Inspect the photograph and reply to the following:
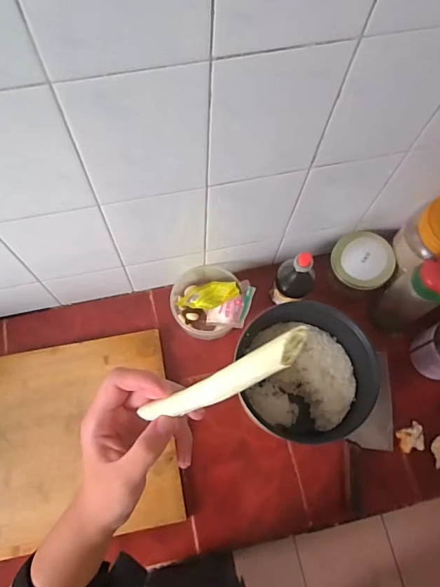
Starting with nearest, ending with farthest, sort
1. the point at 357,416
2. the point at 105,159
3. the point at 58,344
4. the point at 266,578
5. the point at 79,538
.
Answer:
1. the point at 79,538
2. the point at 105,159
3. the point at 357,416
4. the point at 58,344
5. the point at 266,578

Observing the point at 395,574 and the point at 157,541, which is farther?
the point at 395,574

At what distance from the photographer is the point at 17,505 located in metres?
0.69

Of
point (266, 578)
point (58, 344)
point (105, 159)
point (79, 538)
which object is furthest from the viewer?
point (266, 578)

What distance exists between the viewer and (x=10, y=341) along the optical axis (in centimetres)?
82.0

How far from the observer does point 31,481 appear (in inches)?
27.96

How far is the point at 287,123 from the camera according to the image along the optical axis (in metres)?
0.52

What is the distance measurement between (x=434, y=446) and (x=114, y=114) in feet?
2.41

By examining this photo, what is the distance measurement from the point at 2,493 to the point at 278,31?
77.9 cm

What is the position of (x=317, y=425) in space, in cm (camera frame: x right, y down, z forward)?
(17.4, 23.9, 75.3)

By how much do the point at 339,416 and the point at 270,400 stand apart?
12.3cm

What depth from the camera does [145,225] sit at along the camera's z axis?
74.4cm

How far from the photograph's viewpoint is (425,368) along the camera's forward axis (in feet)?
2.56

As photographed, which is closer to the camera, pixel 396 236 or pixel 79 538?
pixel 79 538

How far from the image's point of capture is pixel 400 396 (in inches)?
32.47

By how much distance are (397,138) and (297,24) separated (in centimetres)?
25.6

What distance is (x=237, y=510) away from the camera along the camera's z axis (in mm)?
723

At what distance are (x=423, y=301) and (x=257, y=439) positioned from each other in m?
0.38

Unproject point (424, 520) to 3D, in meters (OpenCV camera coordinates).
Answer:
(0.620, 0.693, 1.269)

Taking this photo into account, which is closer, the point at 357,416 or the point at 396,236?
the point at 357,416

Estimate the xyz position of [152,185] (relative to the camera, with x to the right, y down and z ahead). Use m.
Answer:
(-0.090, -0.141, 0.560)

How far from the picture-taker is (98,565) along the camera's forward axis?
324 millimetres

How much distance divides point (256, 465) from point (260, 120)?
1.856ft
